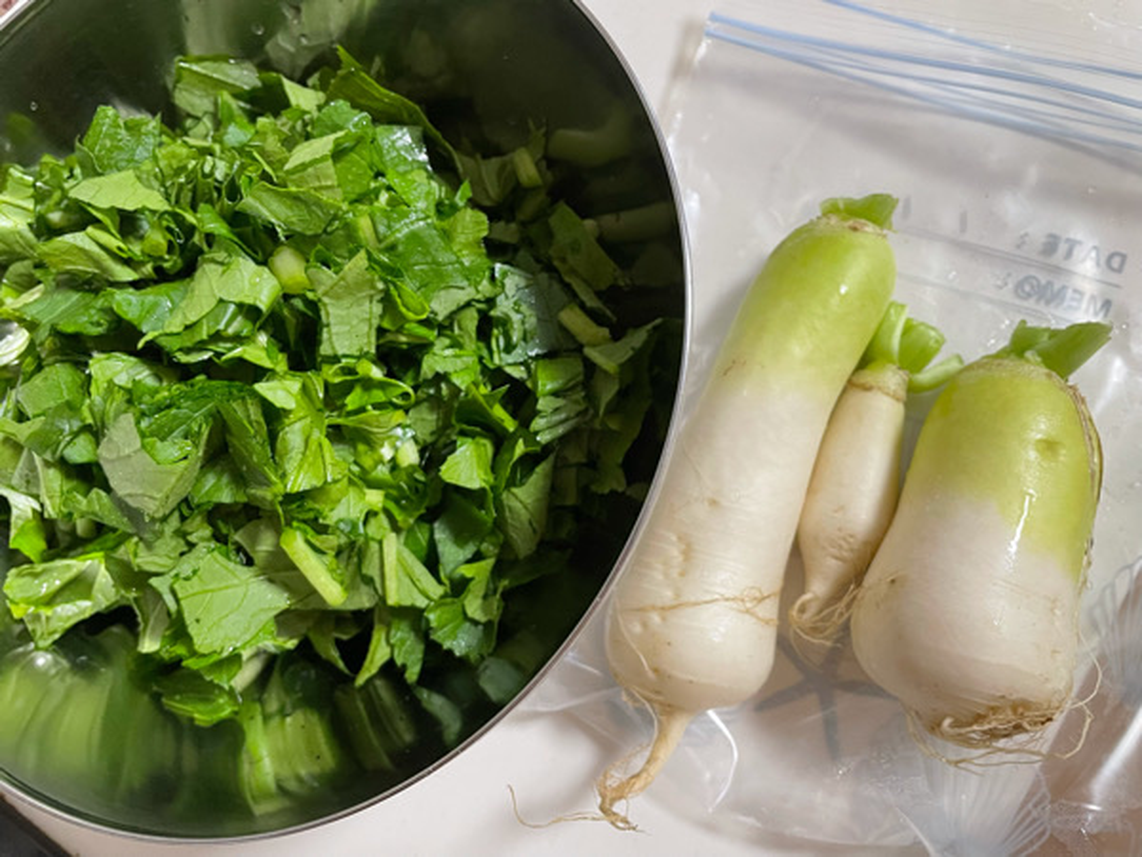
Question: How long is it, the white daikon radish located at (x=747, y=480)? No need to be exact.
Answer: Somewhere around 17 centimetres.

Question: Across, is the white daikon radish located at (x=747, y=480) bigger than 2 centimetres?
Answer: Yep

